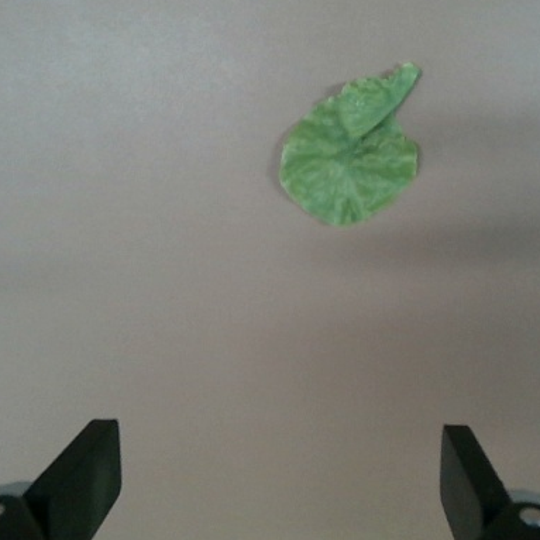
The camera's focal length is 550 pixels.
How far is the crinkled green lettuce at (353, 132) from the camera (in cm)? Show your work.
Physical size: about 10.0 cm
Endpoints: (330, 97), (396, 195)
Apparent size = sqrt((396 - 330)^2 + (195 - 97)^2) = 118 px
Distance = focal length * physical size / apparent size = 550 * 10.0 / 118 = 46.6 cm
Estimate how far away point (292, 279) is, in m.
0.496
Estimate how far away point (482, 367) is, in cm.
52.1
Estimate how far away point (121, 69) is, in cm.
44.8
